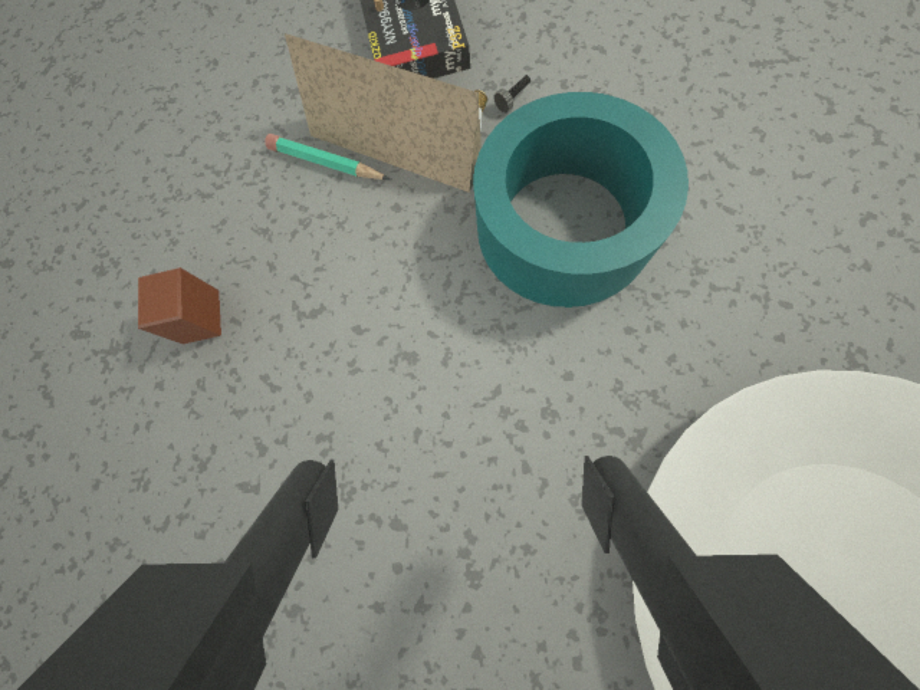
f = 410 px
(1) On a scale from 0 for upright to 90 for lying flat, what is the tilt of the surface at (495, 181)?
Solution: Approx. 90°.
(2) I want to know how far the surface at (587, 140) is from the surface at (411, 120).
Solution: Approx. 10.6 centimetres.
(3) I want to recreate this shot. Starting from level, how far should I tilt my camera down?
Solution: Approx. 74°.
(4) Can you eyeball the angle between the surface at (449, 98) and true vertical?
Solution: Approx. 19°.
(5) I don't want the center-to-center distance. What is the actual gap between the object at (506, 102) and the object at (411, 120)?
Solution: Approx. 4.4 centimetres.
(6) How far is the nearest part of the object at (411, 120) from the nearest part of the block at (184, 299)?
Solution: Approx. 12.8 centimetres.
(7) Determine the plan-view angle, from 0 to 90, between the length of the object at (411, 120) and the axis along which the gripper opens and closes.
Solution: Approx. 26°.
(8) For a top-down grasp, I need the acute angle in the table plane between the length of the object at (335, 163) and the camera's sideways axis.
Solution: Approx. 23°.
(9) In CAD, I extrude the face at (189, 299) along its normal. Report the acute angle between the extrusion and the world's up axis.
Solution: Approx. 90°.
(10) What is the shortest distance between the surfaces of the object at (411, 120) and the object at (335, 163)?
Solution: Approx. 1.1 centimetres.
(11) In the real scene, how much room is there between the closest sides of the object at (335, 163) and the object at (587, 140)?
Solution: Approx. 6.3 centimetres.
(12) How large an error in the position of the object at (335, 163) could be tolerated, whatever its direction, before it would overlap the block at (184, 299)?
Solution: Approx. 10.6 centimetres.
